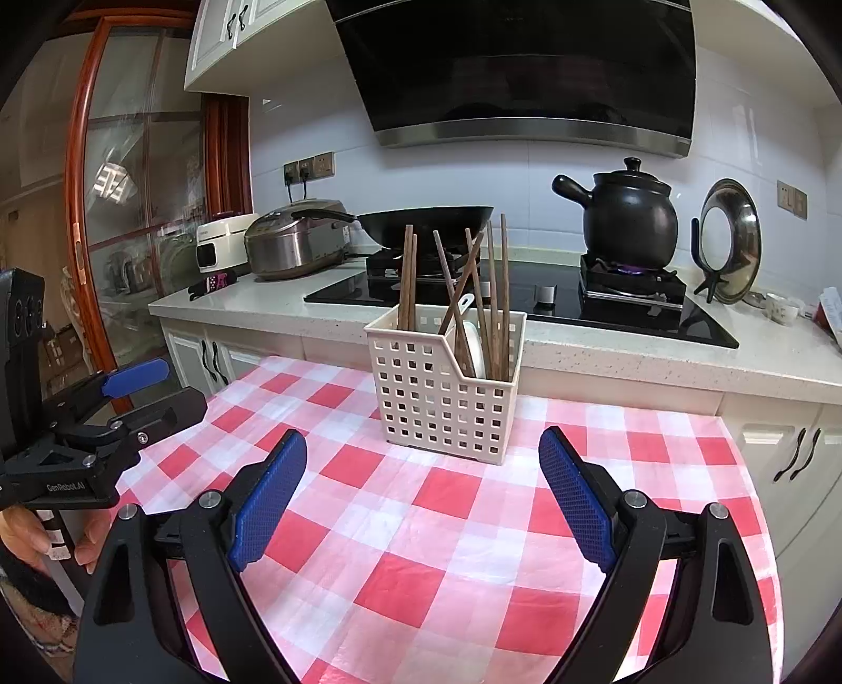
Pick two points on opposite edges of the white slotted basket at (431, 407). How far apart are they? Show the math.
True size ≈ 14.5 cm
Edges: (373, 373), (517, 389)
Apparent size = √((517 - 373)² + (389 - 373)²) = 145 px
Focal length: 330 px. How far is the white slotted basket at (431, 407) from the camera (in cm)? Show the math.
Depth = focal length · true size / apparent size = 330 · 14.5 / 145 = 33.0 cm
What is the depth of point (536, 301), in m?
0.515
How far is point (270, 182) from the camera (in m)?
1.141
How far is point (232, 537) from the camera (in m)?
0.063
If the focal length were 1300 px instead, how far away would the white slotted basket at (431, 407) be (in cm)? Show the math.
Depth = focal length · true size / apparent size = 1300 · 14.5 / 145 = 130.0 cm
